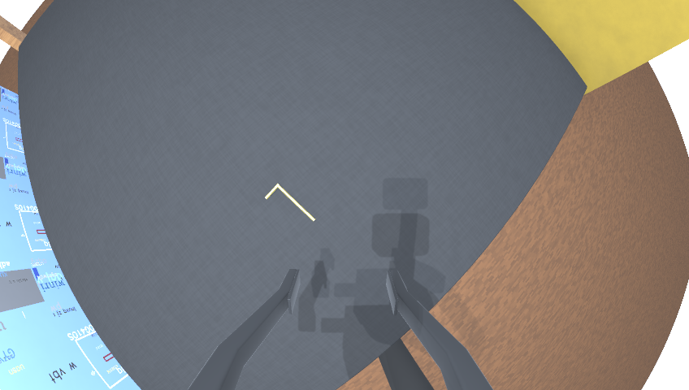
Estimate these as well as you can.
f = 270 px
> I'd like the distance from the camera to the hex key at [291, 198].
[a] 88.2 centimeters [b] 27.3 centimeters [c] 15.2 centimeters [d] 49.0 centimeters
b
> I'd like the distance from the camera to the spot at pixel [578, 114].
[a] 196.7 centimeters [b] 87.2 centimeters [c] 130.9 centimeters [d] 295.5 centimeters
c
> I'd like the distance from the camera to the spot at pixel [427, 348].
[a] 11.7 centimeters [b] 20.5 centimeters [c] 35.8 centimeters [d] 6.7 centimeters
a
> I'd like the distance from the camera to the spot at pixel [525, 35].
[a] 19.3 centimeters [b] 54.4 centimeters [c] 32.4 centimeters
c
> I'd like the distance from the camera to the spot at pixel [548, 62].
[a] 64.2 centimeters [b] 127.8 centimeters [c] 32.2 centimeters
c
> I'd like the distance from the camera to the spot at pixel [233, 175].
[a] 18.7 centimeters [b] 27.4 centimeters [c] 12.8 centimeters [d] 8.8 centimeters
b
